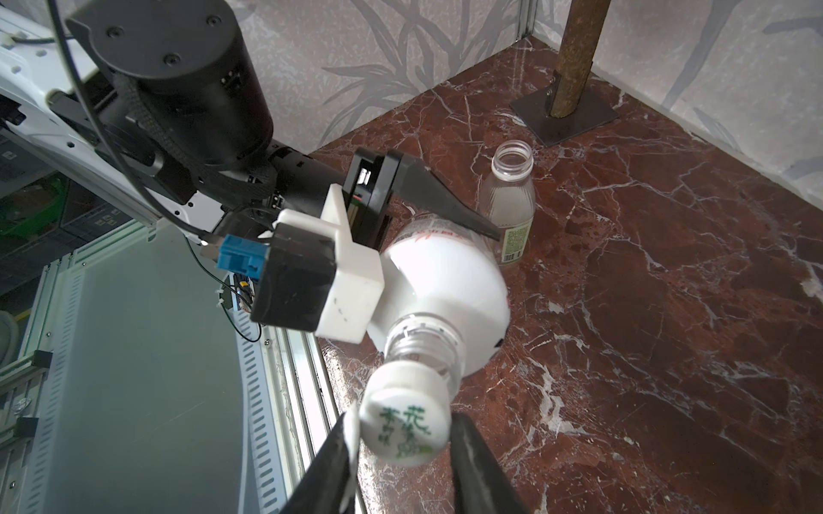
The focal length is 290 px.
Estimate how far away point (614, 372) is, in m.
0.358
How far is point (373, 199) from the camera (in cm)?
16.9
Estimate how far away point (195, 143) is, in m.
0.151
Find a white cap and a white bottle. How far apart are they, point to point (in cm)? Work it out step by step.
White cap: at (404, 407), depth ≈ 8.2 cm
White bottle: at (507, 189), depth ≈ 31.0 cm
Difference across the image ≈ 15.6 cm
Depth difference = 31.0 - 8.2 = 22.8 cm
Straight-line distance = √(difference across the image² + depth difference²) = √(15.6² + 22.8²) = 27.6 cm
